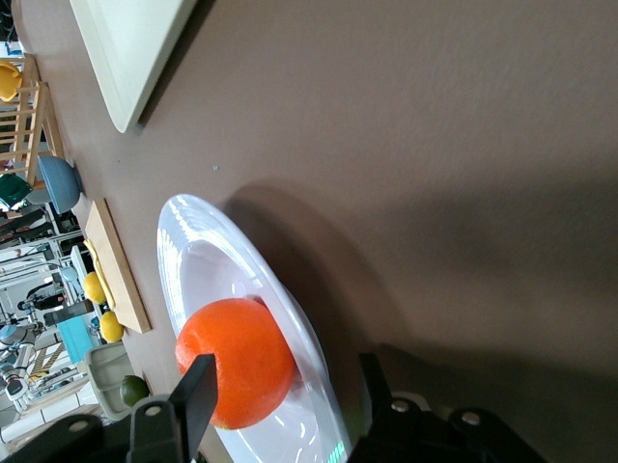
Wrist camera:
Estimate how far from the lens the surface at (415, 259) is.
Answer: about 0.137 m
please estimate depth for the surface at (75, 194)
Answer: about 0.832 m
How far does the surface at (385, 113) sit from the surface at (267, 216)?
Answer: about 0.102 m
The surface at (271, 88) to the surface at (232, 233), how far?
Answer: about 0.071 m
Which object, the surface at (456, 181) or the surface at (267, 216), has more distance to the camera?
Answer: the surface at (267, 216)
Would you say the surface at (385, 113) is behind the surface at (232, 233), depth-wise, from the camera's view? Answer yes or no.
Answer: no
